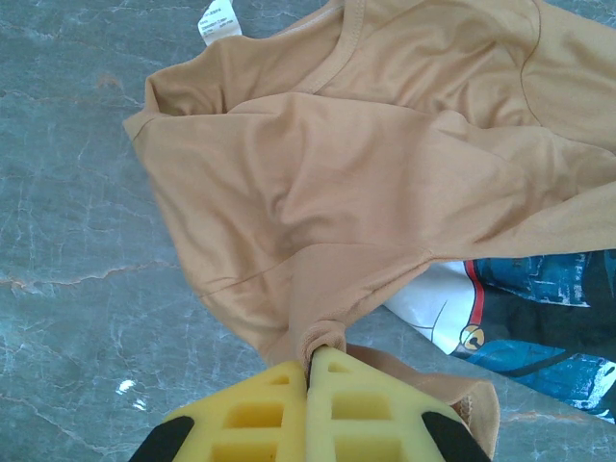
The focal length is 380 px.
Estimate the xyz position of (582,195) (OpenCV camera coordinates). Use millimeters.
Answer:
(171, -22, 229)

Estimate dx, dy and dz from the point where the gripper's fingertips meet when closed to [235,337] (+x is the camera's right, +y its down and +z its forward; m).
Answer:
(-0.046, 0.035, 0.156)

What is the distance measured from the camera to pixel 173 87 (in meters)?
0.245

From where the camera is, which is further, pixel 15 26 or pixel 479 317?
pixel 15 26

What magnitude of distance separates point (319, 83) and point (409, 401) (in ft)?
0.754

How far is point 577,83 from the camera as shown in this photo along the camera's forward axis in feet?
0.872

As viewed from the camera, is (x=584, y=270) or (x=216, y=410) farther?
(x=584, y=270)

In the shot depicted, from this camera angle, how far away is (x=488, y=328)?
238 millimetres

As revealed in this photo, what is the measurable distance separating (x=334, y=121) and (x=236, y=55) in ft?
0.256

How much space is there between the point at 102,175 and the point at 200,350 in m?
0.136

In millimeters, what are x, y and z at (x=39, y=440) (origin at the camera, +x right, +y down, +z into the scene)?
(-167, 132, 237)

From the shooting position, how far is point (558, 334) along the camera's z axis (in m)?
0.239

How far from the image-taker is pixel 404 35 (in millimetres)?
259

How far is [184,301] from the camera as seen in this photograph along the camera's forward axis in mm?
250

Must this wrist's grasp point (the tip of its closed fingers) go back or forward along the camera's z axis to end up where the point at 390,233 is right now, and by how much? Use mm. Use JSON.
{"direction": "forward", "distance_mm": 129}

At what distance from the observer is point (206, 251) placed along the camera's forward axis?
220mm

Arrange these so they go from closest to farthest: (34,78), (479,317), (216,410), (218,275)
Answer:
(216,410) → (218,275) → (479,317) → (34,78)

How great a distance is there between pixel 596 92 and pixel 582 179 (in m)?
0.069

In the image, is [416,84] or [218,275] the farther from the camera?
[416,84]

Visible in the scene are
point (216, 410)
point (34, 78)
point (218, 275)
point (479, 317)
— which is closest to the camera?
point (216, 410)

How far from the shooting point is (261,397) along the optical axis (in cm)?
7.1

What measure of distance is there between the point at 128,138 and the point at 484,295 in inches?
10.25

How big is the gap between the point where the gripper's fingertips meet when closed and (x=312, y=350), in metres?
0.007

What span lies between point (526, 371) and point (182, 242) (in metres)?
0.228

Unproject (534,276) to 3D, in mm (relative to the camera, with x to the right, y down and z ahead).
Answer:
(155, 30, 252)

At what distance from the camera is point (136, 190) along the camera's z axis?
0.842ft

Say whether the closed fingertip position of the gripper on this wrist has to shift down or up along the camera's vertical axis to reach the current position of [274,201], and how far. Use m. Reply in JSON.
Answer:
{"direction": "up", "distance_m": 0.053}
